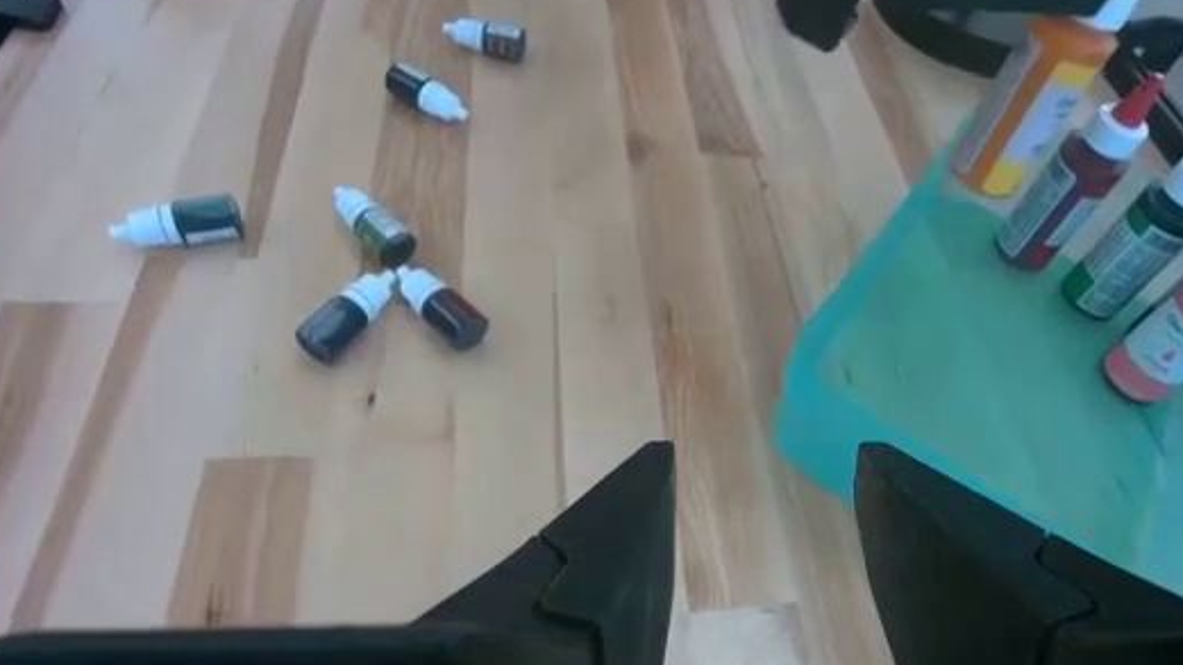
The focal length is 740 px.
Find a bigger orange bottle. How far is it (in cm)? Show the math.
Pixel: (1054, 62)
Opposite edges: (1026, 38), (1093, 81)
Size in the image = sqrt((1093 - 1026)^2 + (81 - 38)^2) = 80 px
Actual size ≈ 3.2 cm
Distance from the camera = focal length * actual size / size in the image = 740 * 3.2 / 80 = 29.6 cm
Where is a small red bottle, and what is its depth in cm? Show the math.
Pixel: (1086, 169)
Opposite edges: (1008, 258), (1161, 79)
Size in the image = sqrt((1161 - 1008)^2 + (258 - 79)^2) = 235 px
Actual size ≈ 11.7 cm
Distance from the camera = focal length * actual size / size in the image = 740 * 11.7 / 235 = 36.8 cm
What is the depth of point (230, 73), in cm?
39.8
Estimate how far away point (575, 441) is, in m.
0.31
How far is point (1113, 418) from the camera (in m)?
0.38
